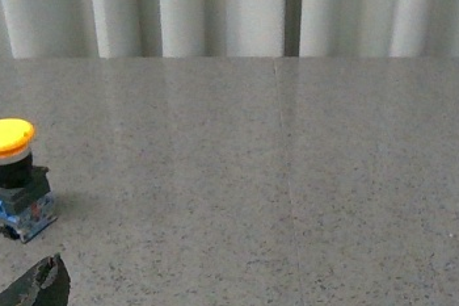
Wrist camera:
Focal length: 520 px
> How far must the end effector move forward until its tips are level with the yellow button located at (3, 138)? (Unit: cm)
Along the gripper's pointing direction, the yellow button located at (3, 138) lies ahead of the fingertips by 20.6 cm.
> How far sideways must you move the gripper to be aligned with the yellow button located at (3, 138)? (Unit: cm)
To be in line with the yellow button located at (3, 138), the fingertips should slide 14.3 cm left.
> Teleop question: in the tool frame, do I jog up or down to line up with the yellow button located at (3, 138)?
For pointing at the yellow button located at (3, 138), the required vertical shift in the tool frame is down.
